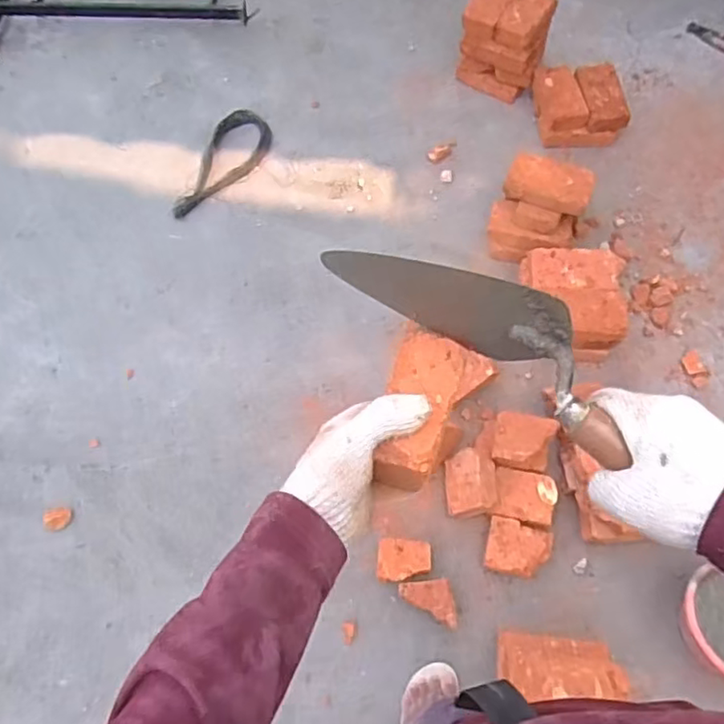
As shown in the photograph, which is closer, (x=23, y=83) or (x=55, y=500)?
(x=55, y=500)

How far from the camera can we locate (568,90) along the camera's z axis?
1686 mm

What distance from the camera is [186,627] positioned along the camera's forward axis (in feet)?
1.17

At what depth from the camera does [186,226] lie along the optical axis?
1649 mm

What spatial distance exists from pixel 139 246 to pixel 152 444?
1.767 feet

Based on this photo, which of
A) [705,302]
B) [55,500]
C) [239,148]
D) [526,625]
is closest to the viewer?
[526,625]

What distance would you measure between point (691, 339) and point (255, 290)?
107.5cm

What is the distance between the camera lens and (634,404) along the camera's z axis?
38.2cm

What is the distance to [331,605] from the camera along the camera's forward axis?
4.053ft

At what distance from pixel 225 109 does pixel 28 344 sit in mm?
872

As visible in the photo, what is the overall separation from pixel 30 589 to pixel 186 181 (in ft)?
3.55

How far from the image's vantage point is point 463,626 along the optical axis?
4.014ft

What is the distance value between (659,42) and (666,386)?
1.15 meters

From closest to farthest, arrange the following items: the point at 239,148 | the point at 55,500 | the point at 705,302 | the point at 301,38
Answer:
the point at 55,500 < the point at 705,302 < the point at 239,148 < the point at 301,38

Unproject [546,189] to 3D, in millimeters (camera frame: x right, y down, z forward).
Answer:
(435, -406, 1455)

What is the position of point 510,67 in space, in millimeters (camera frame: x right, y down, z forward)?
(414, -817, 1713)

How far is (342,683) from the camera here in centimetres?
118.4

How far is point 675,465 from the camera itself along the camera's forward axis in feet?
1.16

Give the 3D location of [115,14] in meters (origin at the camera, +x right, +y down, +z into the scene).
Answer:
(-0.786, -1.106, 1.964)

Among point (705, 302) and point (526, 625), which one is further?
point (705, 302)

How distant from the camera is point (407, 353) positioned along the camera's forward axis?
1.449 feet

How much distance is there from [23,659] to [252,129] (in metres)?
1.40
